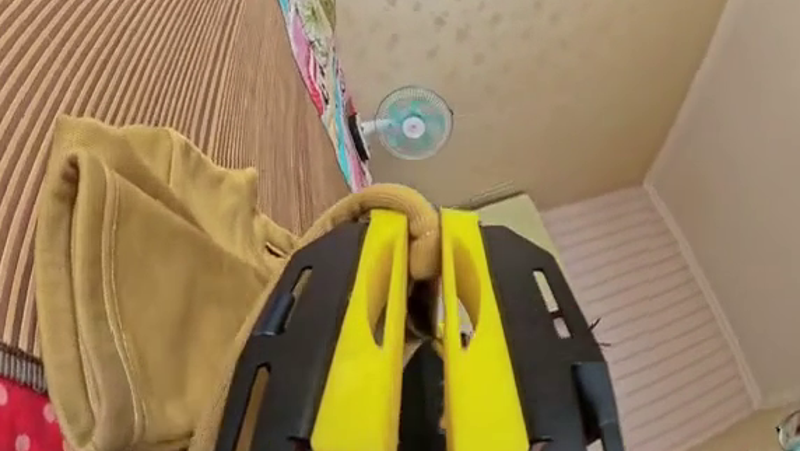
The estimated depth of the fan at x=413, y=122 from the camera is 7 feet.
